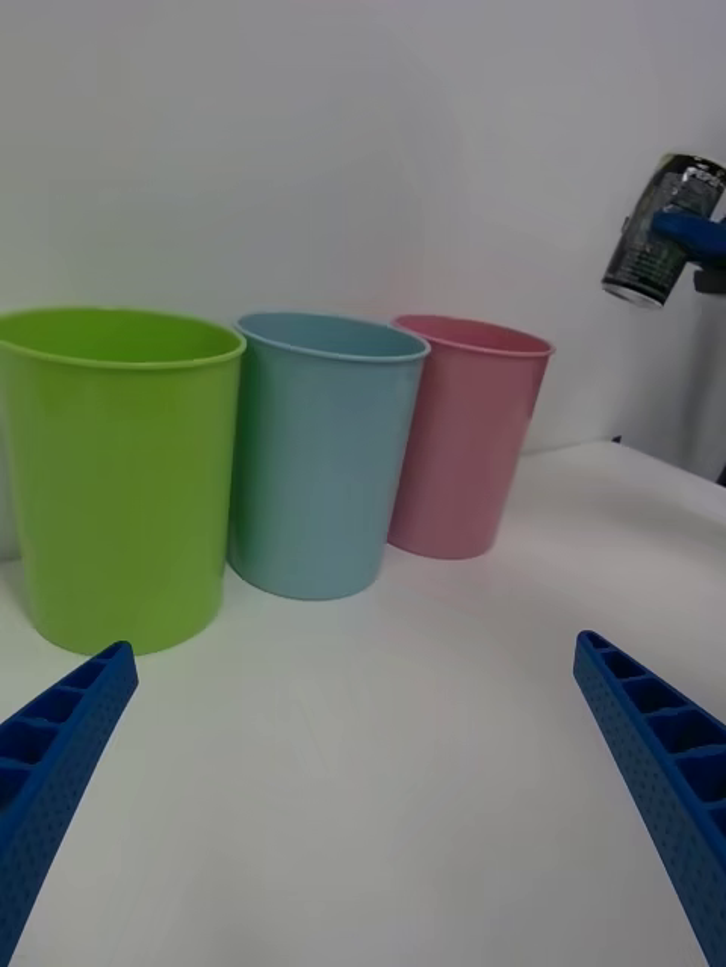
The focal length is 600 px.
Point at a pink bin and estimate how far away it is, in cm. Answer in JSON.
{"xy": [462, 440], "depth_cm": 56.2}
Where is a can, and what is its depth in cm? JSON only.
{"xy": [652, 236], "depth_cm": 44.0}
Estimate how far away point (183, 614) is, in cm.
44.1
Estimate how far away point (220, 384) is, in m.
0.385
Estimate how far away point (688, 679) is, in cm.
48.3
